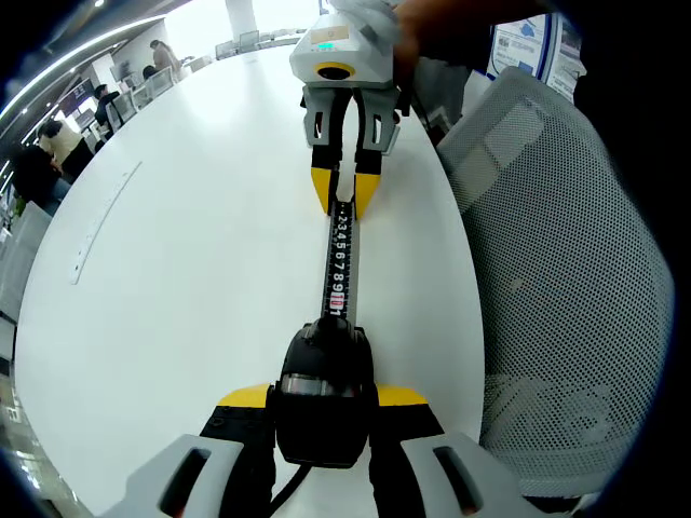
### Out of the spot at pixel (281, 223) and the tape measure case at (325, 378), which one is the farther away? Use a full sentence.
Comparing the tape measure case at (325, 378) and the spot at pixel (281, 223), the more distant object is the spot at pixel (281, 223).

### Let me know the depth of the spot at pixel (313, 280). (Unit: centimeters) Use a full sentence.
The estimated depth of the spot at pixel (313, 280) from the camera is 20.0 cm.

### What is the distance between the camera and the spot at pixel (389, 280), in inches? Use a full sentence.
The distance between the lens and the spot at pixel (389, 280) is 7.7 in.

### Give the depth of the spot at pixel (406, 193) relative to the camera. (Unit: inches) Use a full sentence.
Relative to the camera, the spot at pixel (406, 193) sits at a depth of 9.3 in.

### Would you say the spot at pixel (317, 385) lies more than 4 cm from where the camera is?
Yes

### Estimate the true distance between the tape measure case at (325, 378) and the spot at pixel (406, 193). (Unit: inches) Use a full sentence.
A string stretched from the tape measure case at (325, 378) to the spot at pixel (406, 193) would measure 8.5 in.

